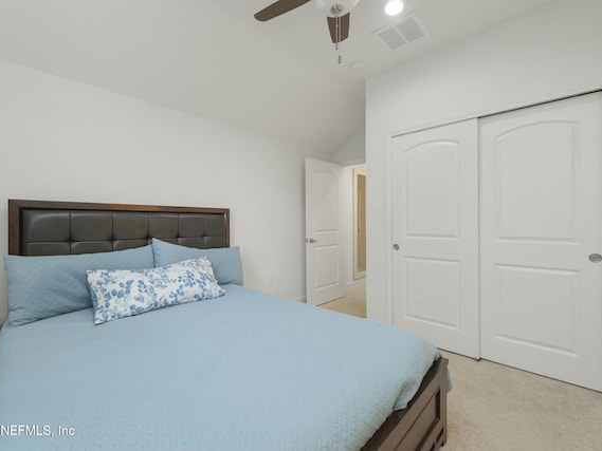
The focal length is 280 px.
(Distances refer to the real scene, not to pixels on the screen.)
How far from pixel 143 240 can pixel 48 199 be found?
2.17 feet

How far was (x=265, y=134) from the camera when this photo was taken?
333 cm

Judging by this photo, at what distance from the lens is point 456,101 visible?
7.78 feet

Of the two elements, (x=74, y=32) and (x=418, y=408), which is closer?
(x=418, y=408)

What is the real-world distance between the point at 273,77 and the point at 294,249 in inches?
81.0

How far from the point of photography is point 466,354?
236cm

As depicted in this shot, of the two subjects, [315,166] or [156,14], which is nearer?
[156,14]

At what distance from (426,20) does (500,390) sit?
2.71 meters

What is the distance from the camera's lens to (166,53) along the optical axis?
209 centimetres

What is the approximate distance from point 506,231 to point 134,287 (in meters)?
2.67

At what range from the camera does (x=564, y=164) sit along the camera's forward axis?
76.8 inches

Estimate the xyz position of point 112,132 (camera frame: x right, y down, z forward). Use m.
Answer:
(-1.51, -0.75, 2.19)

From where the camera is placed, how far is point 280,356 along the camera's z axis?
43.6 inches

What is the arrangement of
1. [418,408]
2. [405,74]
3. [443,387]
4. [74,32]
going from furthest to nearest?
[405,74]
[74,32]
[443,387]
[418,408]

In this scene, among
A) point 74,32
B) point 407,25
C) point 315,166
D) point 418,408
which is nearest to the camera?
point 418,408

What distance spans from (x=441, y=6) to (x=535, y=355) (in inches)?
104

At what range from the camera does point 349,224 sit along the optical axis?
176 inches

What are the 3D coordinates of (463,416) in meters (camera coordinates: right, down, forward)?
(0.95, 1.12, 1.63)

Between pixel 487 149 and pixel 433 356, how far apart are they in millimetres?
1767

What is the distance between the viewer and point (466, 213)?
2.34 metres

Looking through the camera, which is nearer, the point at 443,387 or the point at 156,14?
the point at 443,387

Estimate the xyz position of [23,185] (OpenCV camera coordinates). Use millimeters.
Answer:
(-1857, -269, 1814)

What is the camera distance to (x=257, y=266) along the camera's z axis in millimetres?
3266
